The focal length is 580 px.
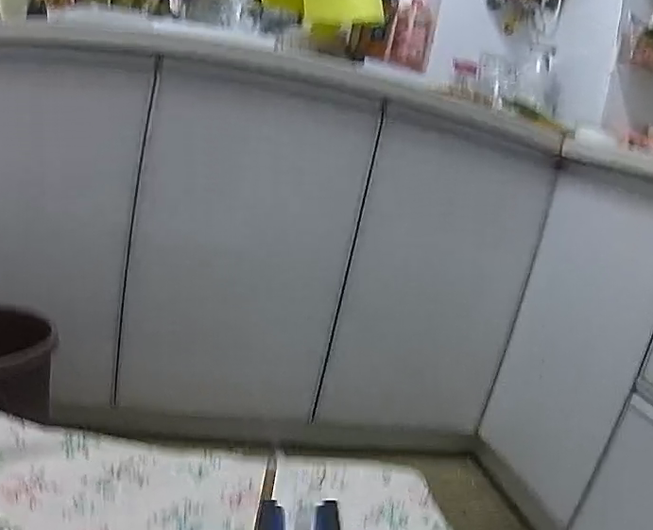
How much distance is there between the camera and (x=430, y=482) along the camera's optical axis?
1.167 meters

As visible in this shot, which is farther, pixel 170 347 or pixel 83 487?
pixel 170 347

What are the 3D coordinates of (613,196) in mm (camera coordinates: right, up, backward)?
(524, 144, -980)

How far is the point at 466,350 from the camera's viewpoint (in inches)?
47.61

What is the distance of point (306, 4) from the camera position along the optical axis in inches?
45.02

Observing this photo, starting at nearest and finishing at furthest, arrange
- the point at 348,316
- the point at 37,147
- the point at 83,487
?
the point at 83,487, the point at 37,147, the point at 348,316

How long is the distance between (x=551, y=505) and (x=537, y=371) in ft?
0.888

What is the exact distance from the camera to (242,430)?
112.2 centimetres

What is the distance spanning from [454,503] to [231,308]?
1.968 feet

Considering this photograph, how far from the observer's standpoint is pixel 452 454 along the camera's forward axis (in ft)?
4.242

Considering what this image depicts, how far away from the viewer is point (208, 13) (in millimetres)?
1447

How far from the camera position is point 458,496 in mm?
1137

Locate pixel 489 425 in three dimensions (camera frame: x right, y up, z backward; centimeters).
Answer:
(36.8, -34.9, -123.6)

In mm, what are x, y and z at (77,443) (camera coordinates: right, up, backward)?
(-241, -165, -507)

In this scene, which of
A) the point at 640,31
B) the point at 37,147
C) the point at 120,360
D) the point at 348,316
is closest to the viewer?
the point at 37,147

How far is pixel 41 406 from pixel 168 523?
1.484 feet

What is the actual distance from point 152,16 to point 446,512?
4.525ft

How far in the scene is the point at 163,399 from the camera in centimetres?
105.9

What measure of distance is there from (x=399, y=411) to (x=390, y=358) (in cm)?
13.2

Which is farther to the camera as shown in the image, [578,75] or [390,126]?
[578,75]

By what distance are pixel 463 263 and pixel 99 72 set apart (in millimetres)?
763

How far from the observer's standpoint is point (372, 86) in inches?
39.23

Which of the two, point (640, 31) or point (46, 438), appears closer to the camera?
point (46, 438)
